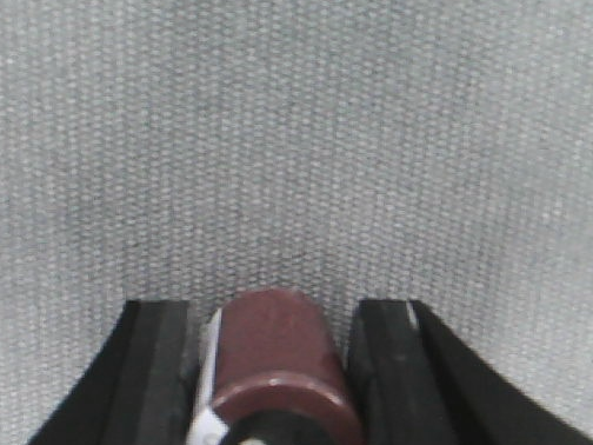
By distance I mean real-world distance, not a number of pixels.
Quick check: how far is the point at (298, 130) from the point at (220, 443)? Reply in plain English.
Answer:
The direct distance between the point at (298, 130) and the point at (220, 443) works out to 6.3 centimeters.
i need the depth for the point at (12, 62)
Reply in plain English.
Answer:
In this image, the depth of the point at (12, 62) is roughly 11.3 centimeters.
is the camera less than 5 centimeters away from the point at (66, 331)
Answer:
Nope.
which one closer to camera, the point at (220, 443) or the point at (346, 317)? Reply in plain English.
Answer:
Comparing the point at (220, 443) and the point at (346, 317), the smaller distance from the camera belongs to the point at (220, 443).
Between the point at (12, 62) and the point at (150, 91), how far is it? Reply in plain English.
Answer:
distance from the point at (150, 91) to the point at (12, 62) is roughly 2.8 centimeters
